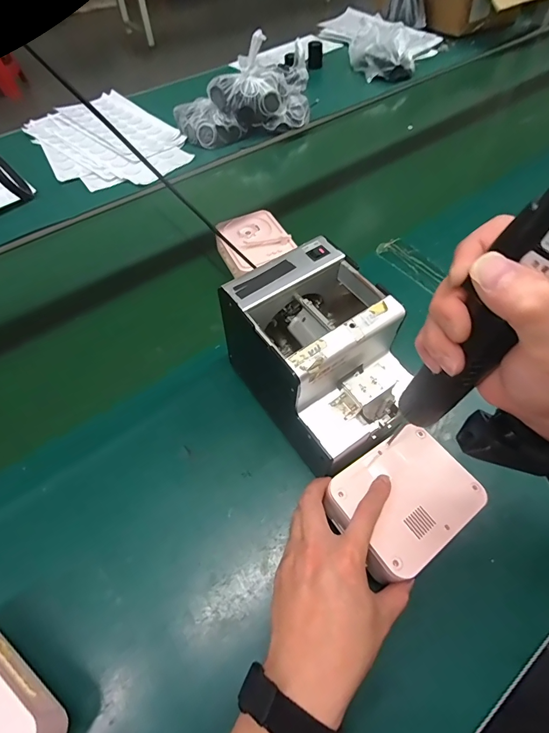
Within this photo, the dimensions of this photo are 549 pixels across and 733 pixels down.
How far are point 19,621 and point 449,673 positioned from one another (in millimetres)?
376

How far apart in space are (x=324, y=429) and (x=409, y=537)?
0.115m

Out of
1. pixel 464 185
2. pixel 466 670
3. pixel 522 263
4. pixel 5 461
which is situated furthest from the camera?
pixel 464 185

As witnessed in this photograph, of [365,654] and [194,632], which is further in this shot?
[194,632]

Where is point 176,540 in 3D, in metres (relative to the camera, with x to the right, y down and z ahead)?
(-0.098, 0.173, 0.375)

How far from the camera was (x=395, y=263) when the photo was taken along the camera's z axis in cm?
57.4

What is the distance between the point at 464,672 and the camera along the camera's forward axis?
0.312 meters

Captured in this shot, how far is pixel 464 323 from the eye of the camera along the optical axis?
207mm

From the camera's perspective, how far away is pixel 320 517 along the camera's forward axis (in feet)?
1.025

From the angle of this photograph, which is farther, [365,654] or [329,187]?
[329,187]

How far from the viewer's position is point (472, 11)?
3.453 ft

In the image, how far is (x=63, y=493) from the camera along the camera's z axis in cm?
39.1

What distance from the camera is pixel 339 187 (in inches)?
49.02

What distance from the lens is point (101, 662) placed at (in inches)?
12.77

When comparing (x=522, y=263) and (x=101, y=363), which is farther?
(x=101, y=363)

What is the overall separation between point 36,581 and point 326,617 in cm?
27.8

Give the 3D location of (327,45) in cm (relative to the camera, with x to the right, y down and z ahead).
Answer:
(15.9, -96.5, 112.9)

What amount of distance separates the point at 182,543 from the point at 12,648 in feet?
0.497

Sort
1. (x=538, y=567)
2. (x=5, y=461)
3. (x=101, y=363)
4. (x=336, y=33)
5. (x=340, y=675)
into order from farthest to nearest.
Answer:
1. (x=336, y=33)
2. (x=101, y=363)
3. (x=5, y=461)
4. (x=538, y=567)
5. (x=340, y=675)

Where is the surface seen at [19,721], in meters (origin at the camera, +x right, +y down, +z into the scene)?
(-0.174, 0.243, 0.257)

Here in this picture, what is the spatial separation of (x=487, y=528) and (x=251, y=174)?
84.9cm

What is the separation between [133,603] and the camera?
345 millimetres

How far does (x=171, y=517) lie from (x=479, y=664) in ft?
0.987
